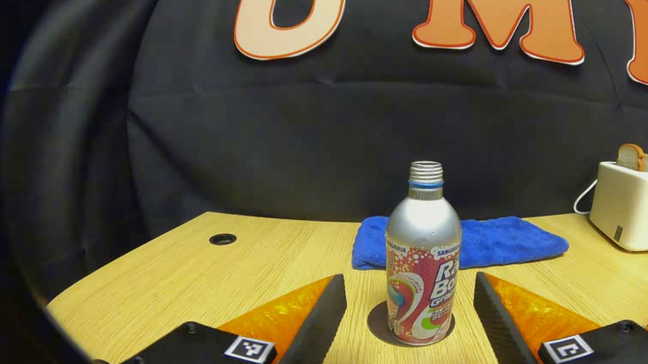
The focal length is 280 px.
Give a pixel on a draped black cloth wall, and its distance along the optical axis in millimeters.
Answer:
(336, 126), 490 millimeters

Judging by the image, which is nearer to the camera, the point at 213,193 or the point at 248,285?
the point at 248,285

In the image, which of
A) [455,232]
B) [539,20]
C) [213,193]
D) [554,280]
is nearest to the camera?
[455,232]

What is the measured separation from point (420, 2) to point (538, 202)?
522 mm

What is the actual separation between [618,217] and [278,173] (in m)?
0.667

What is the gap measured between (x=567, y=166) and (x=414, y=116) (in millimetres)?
343

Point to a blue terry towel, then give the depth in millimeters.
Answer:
[490,241], 340 millimeters

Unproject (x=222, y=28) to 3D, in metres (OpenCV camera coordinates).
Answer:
(-0.255, -0.364, 0.491)

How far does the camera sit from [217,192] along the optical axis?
23.58 inches

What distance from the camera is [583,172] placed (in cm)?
37.7

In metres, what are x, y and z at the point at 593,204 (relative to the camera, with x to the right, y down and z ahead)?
(0.560, 0.071, 0.371)

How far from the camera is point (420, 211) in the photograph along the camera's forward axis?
174mm

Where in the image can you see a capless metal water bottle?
(423, 253)

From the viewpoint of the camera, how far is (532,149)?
0.410 meters

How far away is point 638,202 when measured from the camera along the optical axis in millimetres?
213

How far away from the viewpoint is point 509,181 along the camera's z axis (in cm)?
44.7

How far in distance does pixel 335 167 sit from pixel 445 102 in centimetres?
24.4

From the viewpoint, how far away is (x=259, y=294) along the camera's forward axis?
31.3 cm

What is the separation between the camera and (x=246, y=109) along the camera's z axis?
0.518 m
